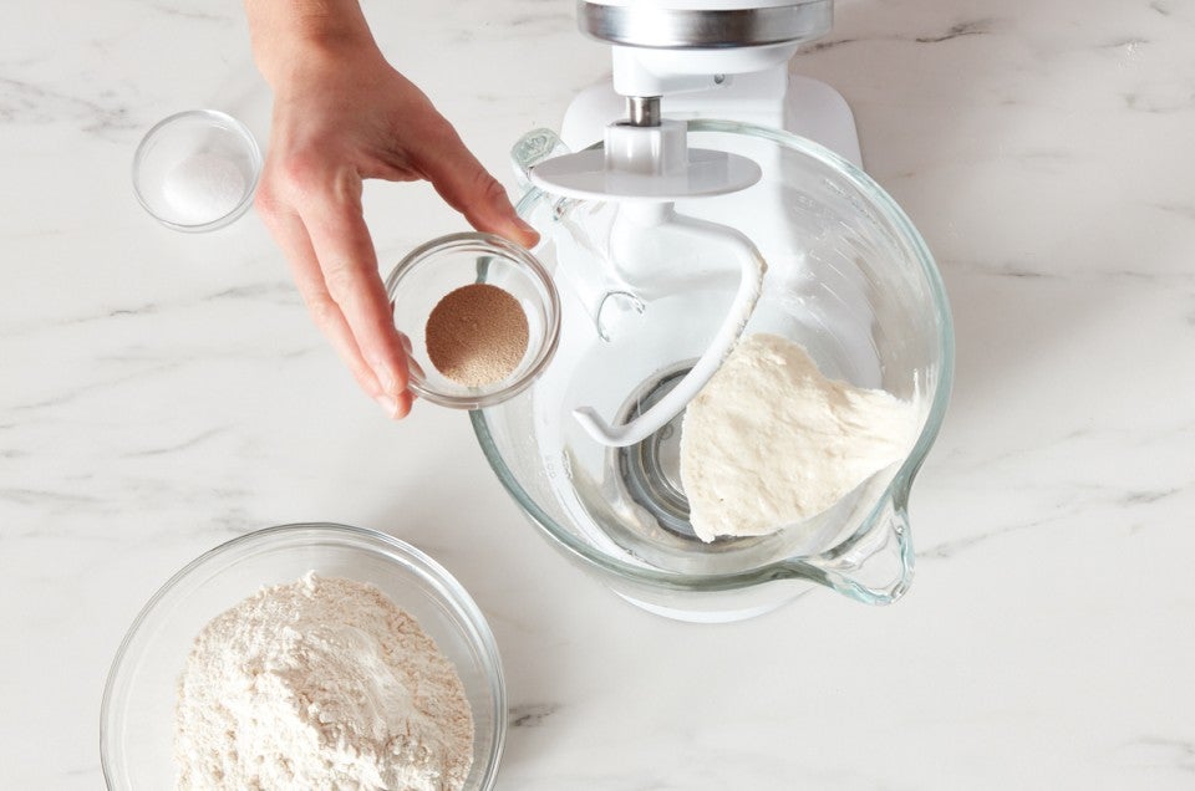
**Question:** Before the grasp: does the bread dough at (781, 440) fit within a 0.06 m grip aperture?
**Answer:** no

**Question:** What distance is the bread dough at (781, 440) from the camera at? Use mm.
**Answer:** 844 mm

